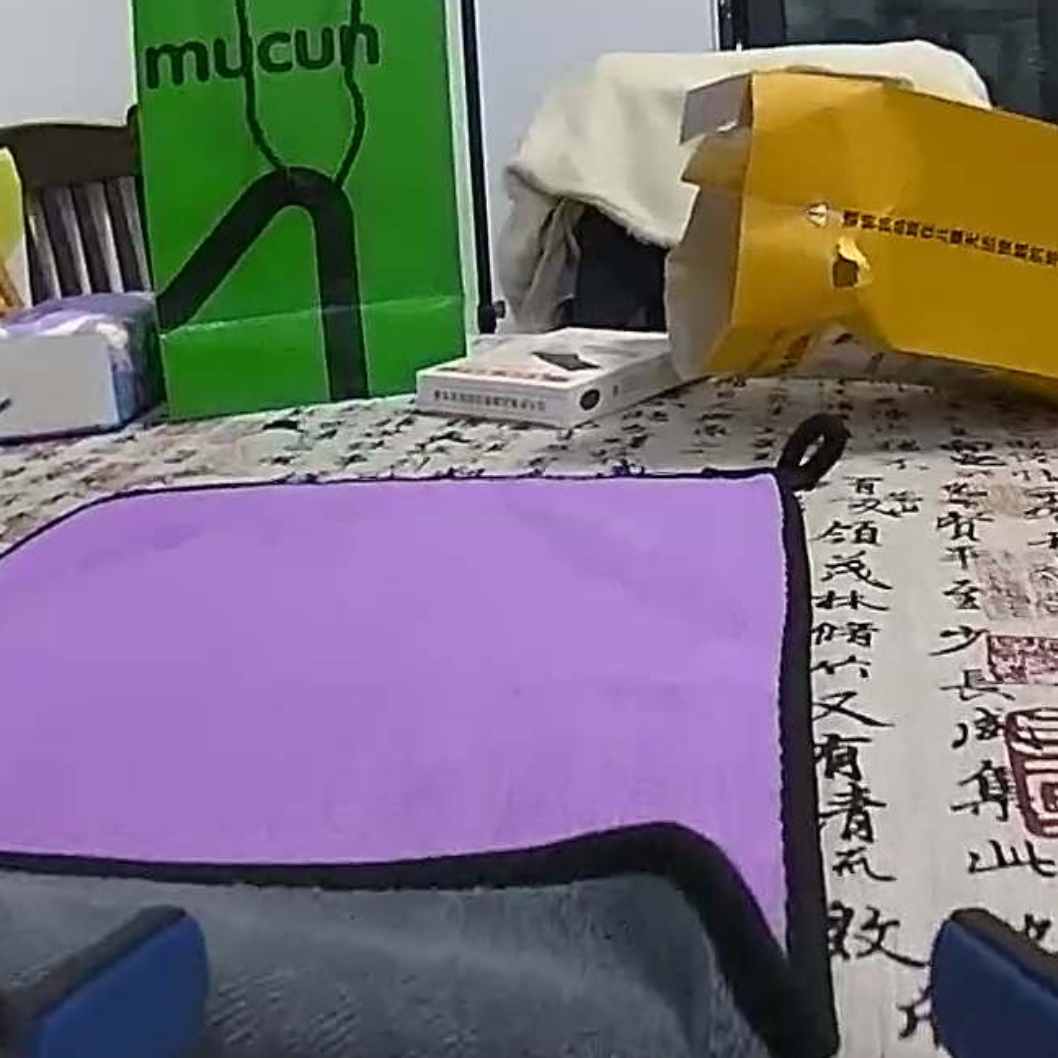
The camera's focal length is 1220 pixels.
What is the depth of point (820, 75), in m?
0.43
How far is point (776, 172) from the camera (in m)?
0.44
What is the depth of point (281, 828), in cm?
24.7
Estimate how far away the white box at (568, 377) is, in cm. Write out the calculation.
Real span ≈ 13.5 cm
Edge pixels: (418, 377), (680, 377)
Apparent span = 680 - 418 = 262 px
Distance from the camera = focal length · real span / apparent span = 1220 · 13.5 / 262 = 62.9 cm
